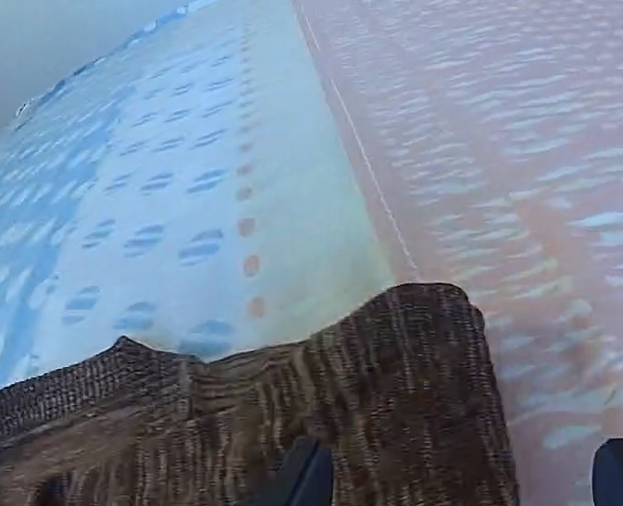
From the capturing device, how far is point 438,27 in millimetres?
445

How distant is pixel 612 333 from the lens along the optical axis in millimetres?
164

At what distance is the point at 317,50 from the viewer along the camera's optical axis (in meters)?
0.510

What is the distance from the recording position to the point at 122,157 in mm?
502

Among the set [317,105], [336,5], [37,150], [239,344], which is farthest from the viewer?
[37,150]

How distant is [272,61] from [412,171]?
0.979 ft

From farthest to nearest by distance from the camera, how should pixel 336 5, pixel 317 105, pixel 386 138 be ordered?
pixel 336 5 > pixel 317 105 > pixel 386 138

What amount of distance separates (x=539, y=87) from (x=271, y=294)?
0.639 ft

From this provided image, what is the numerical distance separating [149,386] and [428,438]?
129 mm

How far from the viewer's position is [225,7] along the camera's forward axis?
3.062 ft

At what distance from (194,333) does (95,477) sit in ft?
0.269

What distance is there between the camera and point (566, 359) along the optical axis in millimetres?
165

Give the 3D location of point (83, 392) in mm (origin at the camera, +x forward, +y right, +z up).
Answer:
(256, -114, -63)

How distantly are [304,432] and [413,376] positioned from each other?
0.039 metres

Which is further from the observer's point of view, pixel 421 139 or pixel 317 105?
pixel 317 105

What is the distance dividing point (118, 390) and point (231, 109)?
290mm

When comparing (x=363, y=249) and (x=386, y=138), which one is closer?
(x=363, y=249)

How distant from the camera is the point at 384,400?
0.162m

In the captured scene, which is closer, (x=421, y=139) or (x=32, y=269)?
(x=421, y=139)

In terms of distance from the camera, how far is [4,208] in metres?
0.602

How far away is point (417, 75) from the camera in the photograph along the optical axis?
382mm

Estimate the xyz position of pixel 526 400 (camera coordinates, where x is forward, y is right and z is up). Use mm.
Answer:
(160, 64, -45)

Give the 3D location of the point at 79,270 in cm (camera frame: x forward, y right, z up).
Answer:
(36.6, -16.0, -0.9)
